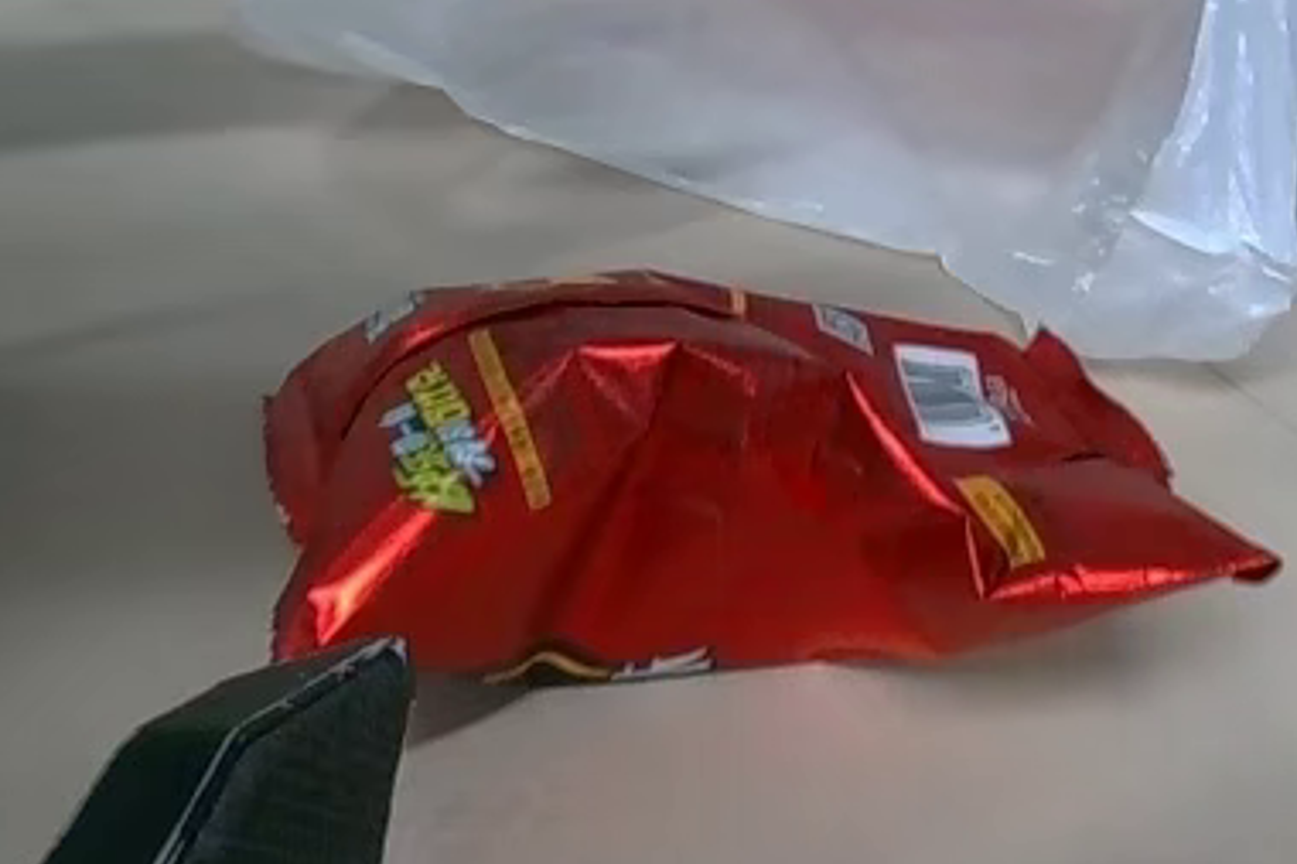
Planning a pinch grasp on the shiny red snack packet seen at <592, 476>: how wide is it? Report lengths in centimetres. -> 7.7 centimetres
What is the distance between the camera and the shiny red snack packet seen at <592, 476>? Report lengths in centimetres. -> 23.2 centimetres
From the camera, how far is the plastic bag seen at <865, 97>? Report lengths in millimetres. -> 395 millimetres
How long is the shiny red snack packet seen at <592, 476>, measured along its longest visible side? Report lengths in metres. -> 0.186 metres
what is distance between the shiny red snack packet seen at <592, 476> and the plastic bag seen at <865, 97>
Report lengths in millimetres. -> 214 millimetres
